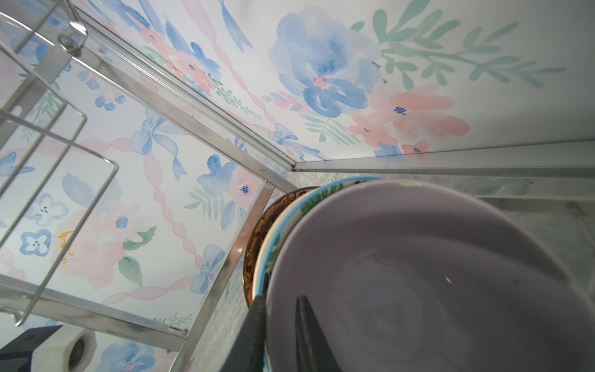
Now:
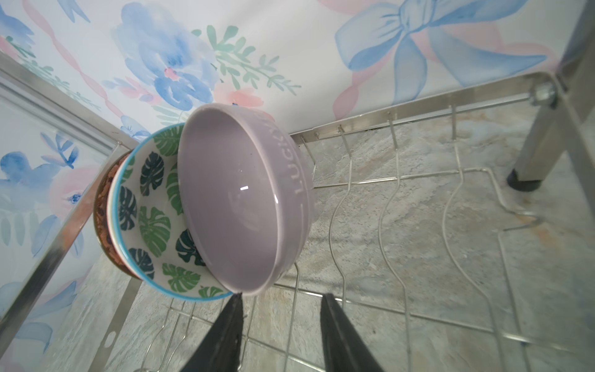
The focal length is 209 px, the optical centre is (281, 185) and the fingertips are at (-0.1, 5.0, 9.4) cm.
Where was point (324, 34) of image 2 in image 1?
out of view
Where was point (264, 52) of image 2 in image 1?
[478, 25]
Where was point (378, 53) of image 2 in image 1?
out of view
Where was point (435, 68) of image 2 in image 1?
out of view
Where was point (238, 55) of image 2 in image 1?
[421, 41]
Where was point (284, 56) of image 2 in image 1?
[525, 20]
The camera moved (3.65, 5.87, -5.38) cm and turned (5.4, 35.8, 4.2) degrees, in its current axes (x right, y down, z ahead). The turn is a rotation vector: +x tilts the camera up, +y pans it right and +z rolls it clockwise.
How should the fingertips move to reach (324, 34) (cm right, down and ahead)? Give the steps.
Match in image 1: out of view, so can't triangulate
Estimated depth ≈ 21.2 cm
Right of the camera ≈ 4.4 cm
Down from the camera ≈ -14.4 cm
Offset = (right, down, depth) − fingertips = (4.4, -14.4, 21.2) − (-0.1, 5.0, 9.4) = (4.5, -19.4, 11.8) cm
Would closing now pinch that exact spot? no
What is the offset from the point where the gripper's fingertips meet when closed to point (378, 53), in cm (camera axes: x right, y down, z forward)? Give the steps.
Match in image 1: out of view, so can't triangulate
Estimated depth ≈ 21.2 cm
Right of the camera ≈ 9.9 cm
Down from the camera ≈ -12.6 cm
Offset = (right, down, depth) − fingertips = (9.9, -12.6, 21.2) − (-0.1, 5.0, 9.4) = (10.0, -17.6, 11.8) cm
Would closing now pinch that exact spot? no
